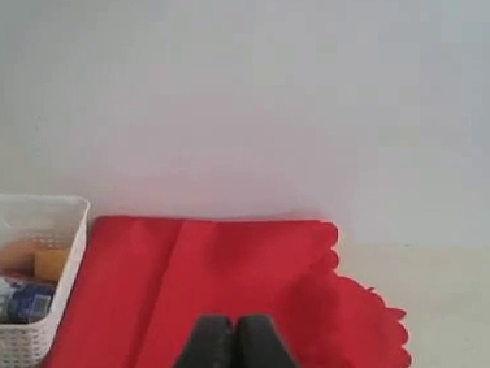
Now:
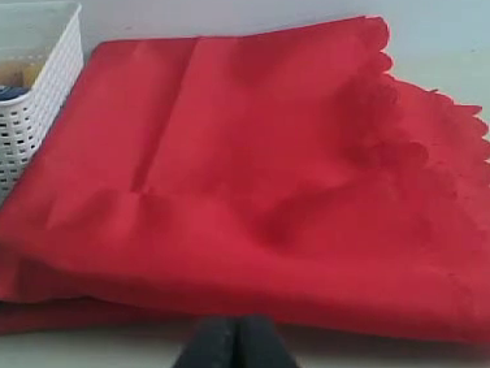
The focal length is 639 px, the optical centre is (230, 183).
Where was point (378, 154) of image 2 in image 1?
[318, 365]
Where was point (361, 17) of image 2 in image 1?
[317, 221]
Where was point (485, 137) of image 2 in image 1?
[404, 346]
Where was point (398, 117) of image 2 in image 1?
[337, 326]
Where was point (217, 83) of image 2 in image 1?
[195, 271]
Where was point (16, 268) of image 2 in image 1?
out of view
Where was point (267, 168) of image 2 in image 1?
out of view
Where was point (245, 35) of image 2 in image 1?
[221, 219]
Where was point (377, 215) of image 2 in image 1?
out of view
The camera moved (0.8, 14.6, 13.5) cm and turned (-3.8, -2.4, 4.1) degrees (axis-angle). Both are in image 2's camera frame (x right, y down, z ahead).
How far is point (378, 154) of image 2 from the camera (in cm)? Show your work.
Match in image 1: (318, 365)
Lens distortion: small
Corrected for the turn = (318, 365) rotated by (3.8, 2.4, -4.1) degrees = (355, 314)
Shift in y = 314 - 154 = 160 px
Pixels from centre = 314 - 183 = 131 px
Depth = (focal length · move down - pixels from centre · move ahead) / shift = (639 · 14.6 - 131 · 13.5) / 160 = (9329.4 - 1768.5) / 160 = 7560.9 / 160 = 47.3 cm
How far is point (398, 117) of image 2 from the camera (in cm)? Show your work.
Match in image 1: (337, 326)
Lens distortion: small
Corrected for the turn = (337, 326) rotated by (3.8, 2.4, -4.1) degrees = (372, 274)
Shift in y = 274 - 117 = 157 px
Pixels from centre = 274 - 183 = 91 px
Depth = (focal length · move down - pixels from centre · move ahead) / shift = (639 · 14.6 - 91 · 13.5) / 157 = (9329.4 - 1228.5) / 157 = 8100.9 / 157 = 51.6 cm
